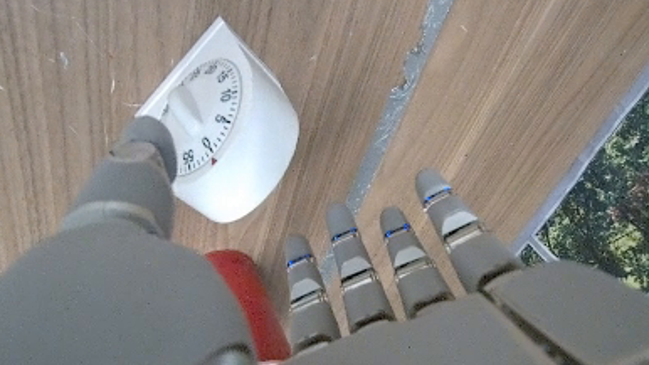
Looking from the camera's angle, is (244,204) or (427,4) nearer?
(244,204)

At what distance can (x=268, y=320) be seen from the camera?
0.282m

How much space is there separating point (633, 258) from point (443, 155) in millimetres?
233

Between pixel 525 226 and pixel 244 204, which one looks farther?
pixel 525 226

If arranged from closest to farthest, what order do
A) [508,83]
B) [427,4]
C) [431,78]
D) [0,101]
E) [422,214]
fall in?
[0,101], [427,4], [431,78], [508,83], [422,214]

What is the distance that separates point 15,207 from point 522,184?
0.454 meters

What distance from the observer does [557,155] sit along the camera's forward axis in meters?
0.414

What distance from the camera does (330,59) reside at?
0.267 m

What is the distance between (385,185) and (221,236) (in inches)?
5.97

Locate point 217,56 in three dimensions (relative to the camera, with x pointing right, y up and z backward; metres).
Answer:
(-0.056, 0.060, -0.213)

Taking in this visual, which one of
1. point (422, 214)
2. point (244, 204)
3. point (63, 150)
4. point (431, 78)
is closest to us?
point (244, 204)

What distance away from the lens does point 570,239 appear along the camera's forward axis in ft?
1.411

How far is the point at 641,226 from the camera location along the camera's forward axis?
0.373 m

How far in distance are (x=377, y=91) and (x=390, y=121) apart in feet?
0.096

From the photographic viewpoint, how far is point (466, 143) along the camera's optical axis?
1.168 feet

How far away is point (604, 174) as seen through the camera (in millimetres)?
407

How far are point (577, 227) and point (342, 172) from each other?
0.304 metres

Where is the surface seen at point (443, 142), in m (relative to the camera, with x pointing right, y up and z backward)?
(0.108, 0.032, -0.344)

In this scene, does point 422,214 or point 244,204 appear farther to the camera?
point 422,214

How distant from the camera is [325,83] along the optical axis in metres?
0.274

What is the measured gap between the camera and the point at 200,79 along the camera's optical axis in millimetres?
205

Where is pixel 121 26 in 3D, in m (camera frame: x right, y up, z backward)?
(-0.107, 0.075, -0.217)

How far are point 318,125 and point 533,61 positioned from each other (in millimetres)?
195
